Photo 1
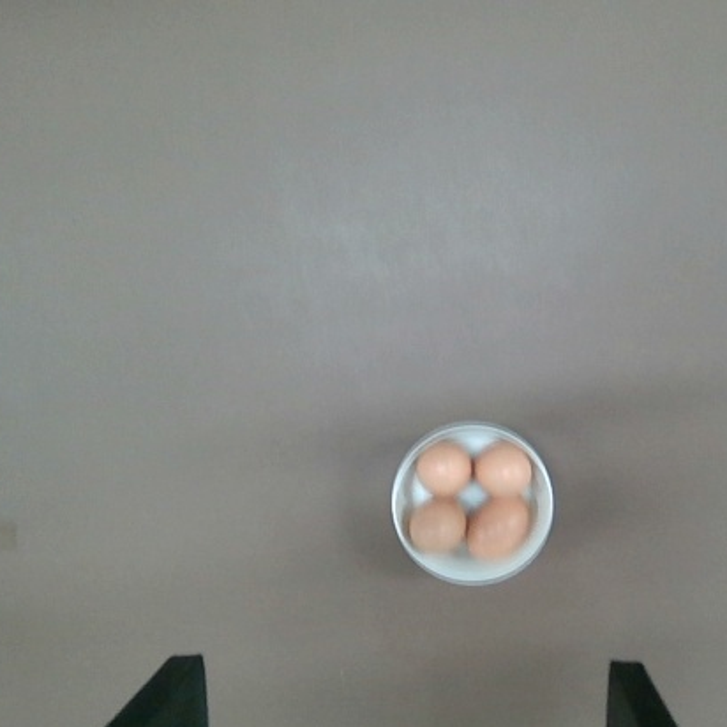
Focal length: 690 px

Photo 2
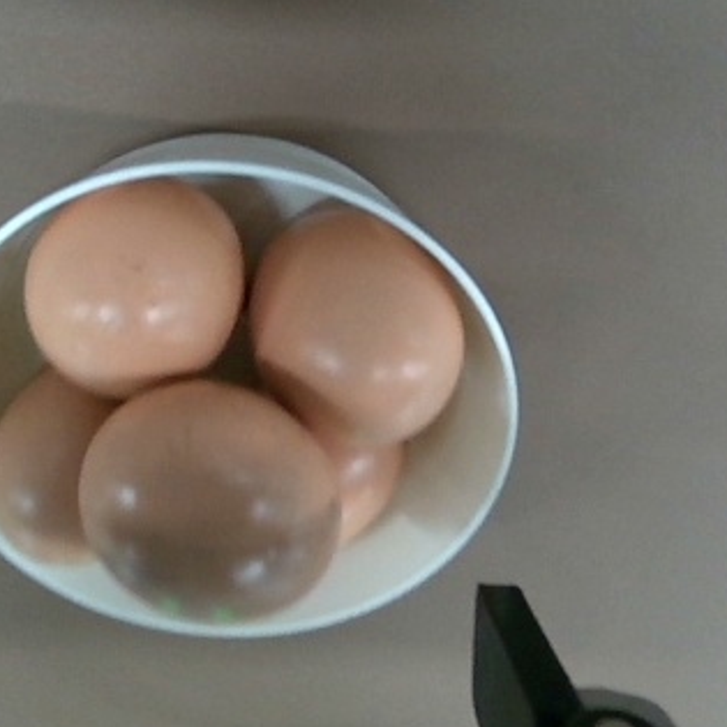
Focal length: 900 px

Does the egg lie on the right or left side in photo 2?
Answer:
left
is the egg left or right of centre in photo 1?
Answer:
right
